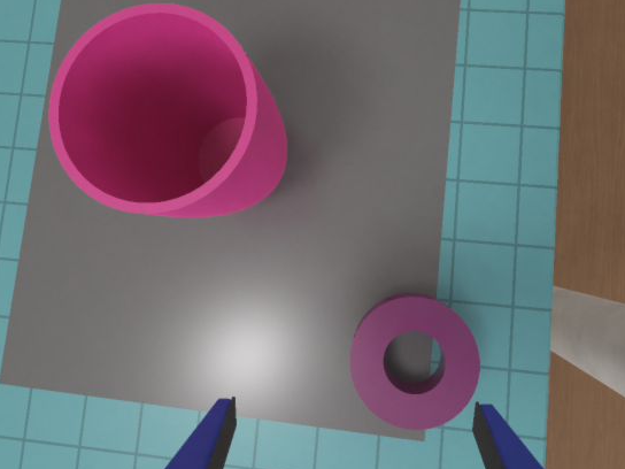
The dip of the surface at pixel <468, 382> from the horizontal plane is 0°.
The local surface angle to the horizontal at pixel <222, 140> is 0°.
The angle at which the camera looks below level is 82°.
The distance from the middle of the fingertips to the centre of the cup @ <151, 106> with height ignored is 123 millimetres.
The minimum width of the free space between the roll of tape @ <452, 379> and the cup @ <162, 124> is 82 millimetres.
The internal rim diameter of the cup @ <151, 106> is 70 millimetres.
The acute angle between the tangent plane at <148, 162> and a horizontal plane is 84°.
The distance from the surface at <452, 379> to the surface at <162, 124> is 199 millimetres.
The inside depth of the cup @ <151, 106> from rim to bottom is 104 millimetres.
